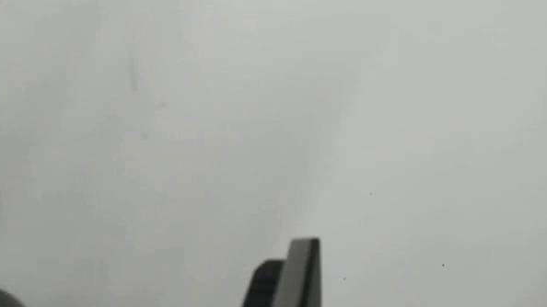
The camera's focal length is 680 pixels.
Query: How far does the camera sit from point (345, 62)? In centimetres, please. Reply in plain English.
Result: Measured from the camera, point (345, 62) is 35.4 cm away.
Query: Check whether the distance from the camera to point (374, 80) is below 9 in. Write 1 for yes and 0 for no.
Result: 0
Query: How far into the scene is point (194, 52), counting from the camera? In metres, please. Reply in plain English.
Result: Looking through the camera, point (194, 52) is about 0.305 m away.
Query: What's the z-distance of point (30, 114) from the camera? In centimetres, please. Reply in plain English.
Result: From where the picture was taken, point (30, 114) is about 27.4 cm away.
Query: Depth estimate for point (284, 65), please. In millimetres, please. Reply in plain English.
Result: Point (284, 65) appears at a camera distance of 333 mm.
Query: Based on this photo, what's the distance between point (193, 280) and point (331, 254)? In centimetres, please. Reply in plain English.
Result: The 3D distance between point (193, 280) and point (331, 254) comes to 8.8 cm.
